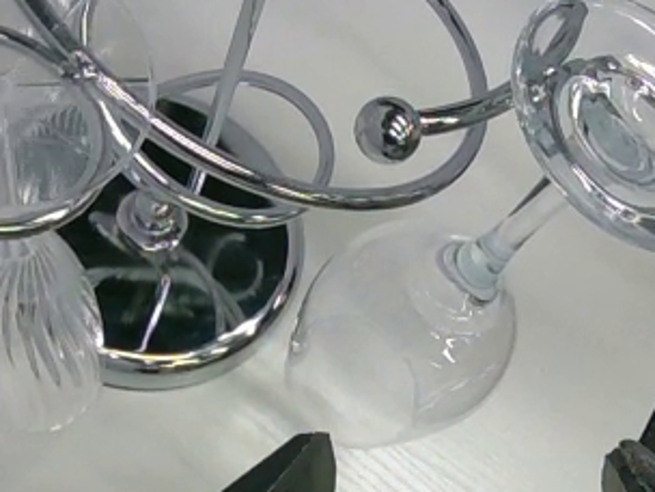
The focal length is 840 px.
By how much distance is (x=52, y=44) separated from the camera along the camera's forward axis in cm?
18.3

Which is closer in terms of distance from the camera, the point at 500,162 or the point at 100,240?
the point at 100,240

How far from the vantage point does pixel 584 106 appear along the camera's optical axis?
19.0 centimetres

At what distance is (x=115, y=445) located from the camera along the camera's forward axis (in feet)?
1.245

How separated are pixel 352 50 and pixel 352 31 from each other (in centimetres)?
1.3

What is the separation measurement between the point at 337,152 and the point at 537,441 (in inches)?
7.54

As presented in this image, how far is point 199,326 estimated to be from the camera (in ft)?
1.302

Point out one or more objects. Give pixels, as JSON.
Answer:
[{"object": "smooth wine glass", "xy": [406, 352]}, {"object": "wine glass rack", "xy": [244, 244]}]

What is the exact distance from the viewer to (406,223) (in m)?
0.469

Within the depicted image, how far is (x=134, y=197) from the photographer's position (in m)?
0.406

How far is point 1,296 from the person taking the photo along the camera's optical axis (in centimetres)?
38.9

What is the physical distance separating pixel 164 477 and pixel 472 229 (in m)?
0.217

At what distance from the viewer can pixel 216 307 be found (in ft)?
1.324

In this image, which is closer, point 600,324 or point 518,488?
point 518,488

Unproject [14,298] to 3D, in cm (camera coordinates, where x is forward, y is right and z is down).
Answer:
(38.7, -13.4, 2.4)

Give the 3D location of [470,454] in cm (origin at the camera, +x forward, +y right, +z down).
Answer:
(42.5, 7.4, 10.8)

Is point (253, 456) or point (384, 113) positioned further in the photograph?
point (253, 456)

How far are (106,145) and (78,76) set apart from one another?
1.4 cm
